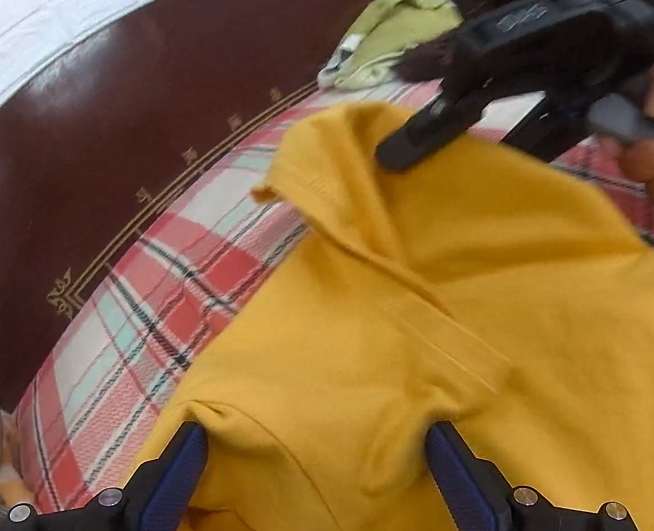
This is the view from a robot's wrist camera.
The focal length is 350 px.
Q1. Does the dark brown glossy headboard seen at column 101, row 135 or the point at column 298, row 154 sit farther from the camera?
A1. the dark brown glossy headboard seen at column 101, row 135

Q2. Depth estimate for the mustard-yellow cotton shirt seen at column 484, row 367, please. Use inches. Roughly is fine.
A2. 4 inches

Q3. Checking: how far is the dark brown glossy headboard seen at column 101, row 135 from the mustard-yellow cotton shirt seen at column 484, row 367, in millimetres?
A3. 383 millimetres

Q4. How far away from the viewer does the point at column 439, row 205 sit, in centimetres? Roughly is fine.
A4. 16 centimetres

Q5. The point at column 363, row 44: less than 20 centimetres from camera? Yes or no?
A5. no

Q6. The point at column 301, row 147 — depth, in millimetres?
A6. 165 millimetres

